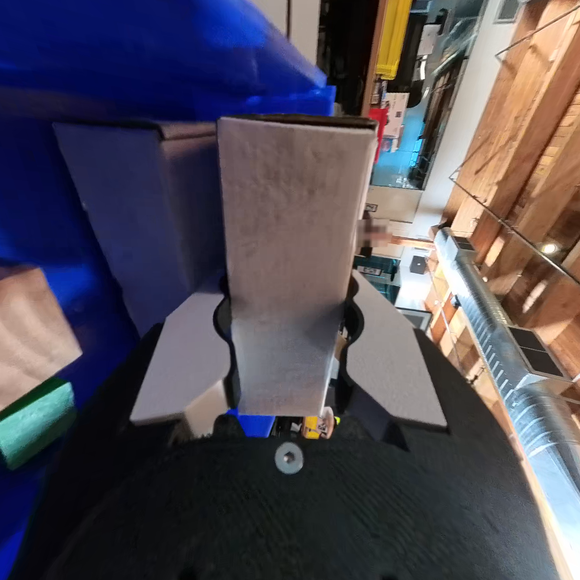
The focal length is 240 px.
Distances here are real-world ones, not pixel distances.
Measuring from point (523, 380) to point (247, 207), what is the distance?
3.213 metres

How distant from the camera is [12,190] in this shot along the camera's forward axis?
0.319 feet

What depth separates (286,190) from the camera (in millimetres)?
88

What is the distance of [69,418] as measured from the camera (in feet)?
0.360

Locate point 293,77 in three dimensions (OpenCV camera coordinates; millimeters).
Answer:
(2, -94, 108)

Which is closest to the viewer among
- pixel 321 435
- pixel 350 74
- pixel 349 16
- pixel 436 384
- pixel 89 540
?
pixel 89 540

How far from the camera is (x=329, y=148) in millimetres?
81

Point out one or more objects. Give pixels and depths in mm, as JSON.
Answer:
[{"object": "grey-white mailer box", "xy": [291, 219], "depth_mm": 93}, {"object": "green cube", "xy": [34, 420], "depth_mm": 96}, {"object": "blue bin", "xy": [47, 188], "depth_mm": 107}, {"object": "tan block", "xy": [28, 326], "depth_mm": 78}]

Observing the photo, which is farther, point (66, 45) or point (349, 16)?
point (349, 16)

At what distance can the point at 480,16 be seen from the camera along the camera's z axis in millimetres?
4949

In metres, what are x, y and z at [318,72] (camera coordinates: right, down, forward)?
(0.014, -0.107, 0.120)

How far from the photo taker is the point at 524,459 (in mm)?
2382

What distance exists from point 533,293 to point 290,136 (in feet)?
15.943

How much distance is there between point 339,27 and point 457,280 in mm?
3951

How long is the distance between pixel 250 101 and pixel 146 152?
0.088 metres

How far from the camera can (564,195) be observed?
3213 millimetres

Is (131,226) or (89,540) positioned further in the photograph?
(131,226)

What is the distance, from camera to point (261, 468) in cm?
4.8
